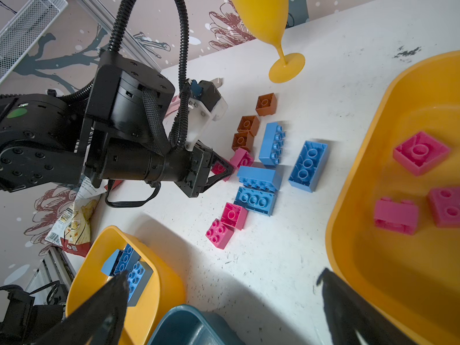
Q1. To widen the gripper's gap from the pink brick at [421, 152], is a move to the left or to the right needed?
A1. left

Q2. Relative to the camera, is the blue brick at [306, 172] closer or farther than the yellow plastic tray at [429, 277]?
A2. farther

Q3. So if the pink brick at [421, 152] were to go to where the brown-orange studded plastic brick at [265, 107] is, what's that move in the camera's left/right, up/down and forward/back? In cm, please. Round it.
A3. left: 14 centimetres, up: 9 centimetres, forward: 15 centimetres

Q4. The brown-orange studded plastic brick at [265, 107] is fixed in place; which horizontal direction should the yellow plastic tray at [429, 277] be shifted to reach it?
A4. left

